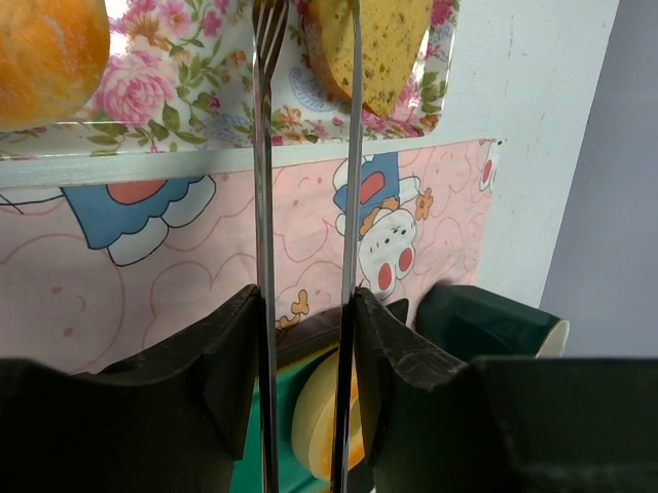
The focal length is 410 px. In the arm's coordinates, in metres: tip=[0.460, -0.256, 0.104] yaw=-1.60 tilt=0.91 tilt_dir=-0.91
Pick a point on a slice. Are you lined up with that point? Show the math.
Slice: at (394, 25)
Spot straight below the gripper: (198, 243)
Error right in the picture ≈ 0.106 m
Error up in the picture ≈ 0.106 m
Picture right, in the arm's axes = (cos(yaw), sin(yaw)) = (cos(-1.60), sin(-1.60)) = (-0.029, -1.000)
Picture up, in the arm's axes = (-sin(yaw), cos(yaw)) = (1.000, -0.029)
Move = error right × picture right + error up × picture up = 0.106 × (-0.029, -1.000) + 0.106 × (1.000, -0.029) = (0.103, -0.109) m
Target = tip + move = (0.460, -0.256) + (0.103, -0.109) = (0.563, -0.365) m
Length of the move = √(0.103² + (-0.109)²) = 0.150 m
Lined up (within 0.02 m)? 0.150 ≥ 0.02, so no
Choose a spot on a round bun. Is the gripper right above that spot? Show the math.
Round bun: at (53, 40)
Spot straight below the gripper: (198, 243)
Error right in the picture ≈ -0.055 m
Error up in the picture ≈ 0.084 m
Picture right, in the arm's axes = (cos(yaw), sin(yaw)) = (cos(-1.60), sin(-1.60)) = (-0.029, -1.000)
Picture up, in the arm's axes = (-sin(yaw), cos(yaw)) = (1.000, -0.029)
Move = error right × picture right + error up × picture up = -0.055 × (-0.029, -1.000) + 0.084 × (1.000, -0.029) = (0.086, 0.053) m
Target = tip + move = (0.460, -0.256) + (0.086, 0.053) = (0.546, -0.203) m
Length of the move = √(0.086² + 0.053²) = 0.101 m
Lined up (within 0.02 m)? 0.101 ≥ 0.02, so no
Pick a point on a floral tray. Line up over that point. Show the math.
Floral tray: at (175, 91)
Spot straight below the gripper: (198, 243)
Error right in the picture ≈ -0.005 m
Error up in the picture ≈ 0.072 m
Picture right, in the arm's axes = (cos(yaw), sin(yaw)) = (cos(-1.60), sin(-1.60)) = (-0.029, -1.000)
Picture up, in the arm's axes = (-sin(yaw), cos(yaw)) = (1.000, -0.029)
Move = error right × picture right + error up × picture up = -0.005 × (-0.029, -1.000) + 0.072 × (1.000, -0.029) = (0.072, 0.003) m
Target = tip + move = (0.460, -0.256) + (0.072, 0.003) = (0.532, -0.253) m
Length of the move = √(0.072² + 0.003²) = 0.072 m
Lined up already (within 0.02 m)? 0.072 ≥ 0.02, so no
